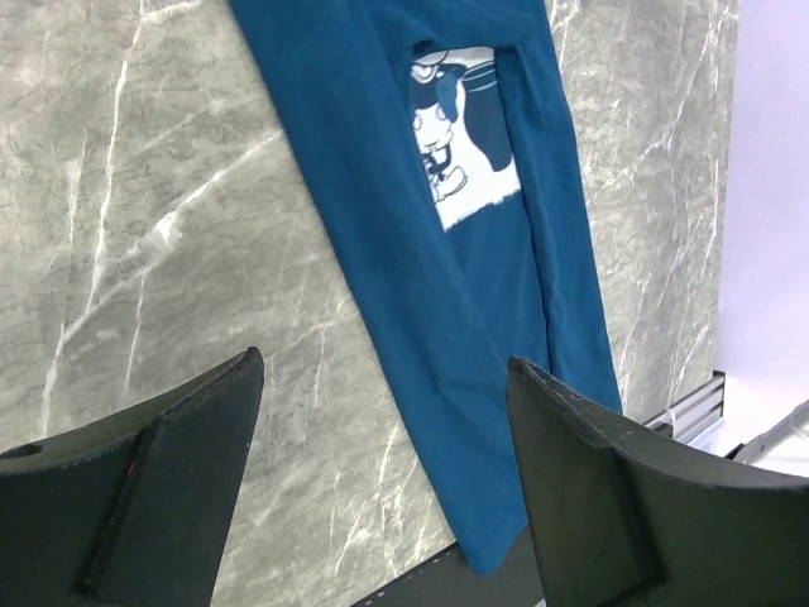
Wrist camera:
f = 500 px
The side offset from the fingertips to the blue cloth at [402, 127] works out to 0.003 m right.
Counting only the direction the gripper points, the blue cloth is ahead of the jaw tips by 0.186 m.
